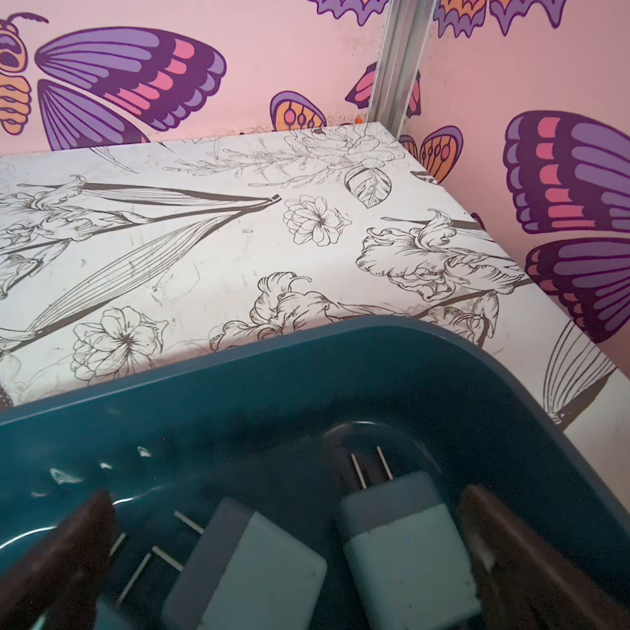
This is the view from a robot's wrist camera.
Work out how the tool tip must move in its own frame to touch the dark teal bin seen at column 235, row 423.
1.0 in to the left, 1.1 in down, 2.3 in forward
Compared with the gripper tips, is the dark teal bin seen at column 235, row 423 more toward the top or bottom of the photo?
Top
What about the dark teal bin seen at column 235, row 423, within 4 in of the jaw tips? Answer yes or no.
Yes
